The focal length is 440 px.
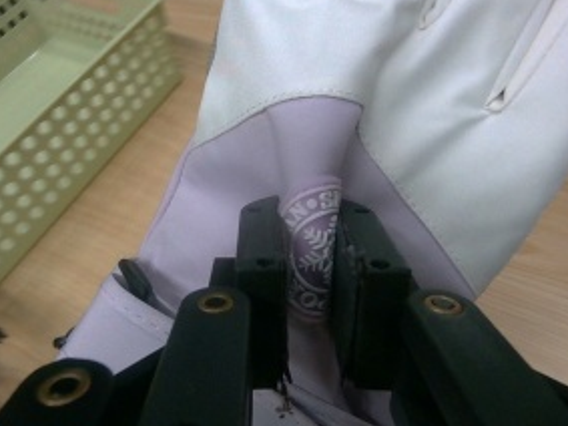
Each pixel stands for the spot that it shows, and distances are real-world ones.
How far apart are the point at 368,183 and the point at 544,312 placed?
0.686 ft

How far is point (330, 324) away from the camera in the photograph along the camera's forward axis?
0.300 feet

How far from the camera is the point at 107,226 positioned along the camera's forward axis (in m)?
0.324

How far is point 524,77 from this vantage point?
0.098 m

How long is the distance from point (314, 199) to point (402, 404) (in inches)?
1.64

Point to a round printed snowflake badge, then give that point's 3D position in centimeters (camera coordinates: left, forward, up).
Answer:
[314, 252], at (-0.6, 9.1, -0.8)

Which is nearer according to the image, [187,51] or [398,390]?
[398,390]

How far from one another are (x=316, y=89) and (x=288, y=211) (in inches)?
1.04

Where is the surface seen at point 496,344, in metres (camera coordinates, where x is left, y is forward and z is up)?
(-0.029, 0.061, -0.018)

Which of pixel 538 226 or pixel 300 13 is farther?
pixel 538 226

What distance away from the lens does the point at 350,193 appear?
10.3 cm

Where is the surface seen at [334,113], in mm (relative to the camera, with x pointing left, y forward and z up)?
(-10, 92, 21)

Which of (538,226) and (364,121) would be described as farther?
(538,226)

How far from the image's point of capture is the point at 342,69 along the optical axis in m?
0.093

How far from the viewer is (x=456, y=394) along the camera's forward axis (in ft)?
0.178

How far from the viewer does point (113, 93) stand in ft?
1.089

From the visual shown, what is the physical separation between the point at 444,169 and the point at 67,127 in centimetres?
28.8

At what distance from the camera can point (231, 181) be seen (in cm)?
10.5
